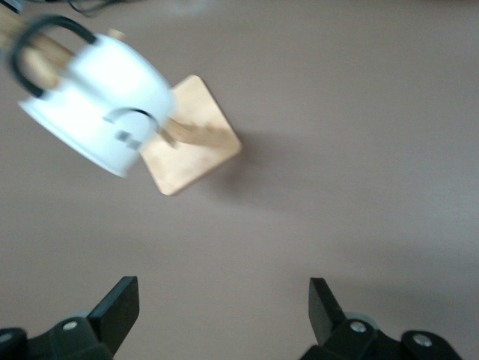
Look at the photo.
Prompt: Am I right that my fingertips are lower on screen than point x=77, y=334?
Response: No

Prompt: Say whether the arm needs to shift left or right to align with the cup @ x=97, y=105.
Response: Left

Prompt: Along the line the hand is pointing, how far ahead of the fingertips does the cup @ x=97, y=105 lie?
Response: 2.7 inches

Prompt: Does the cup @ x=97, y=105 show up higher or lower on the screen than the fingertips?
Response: Higher

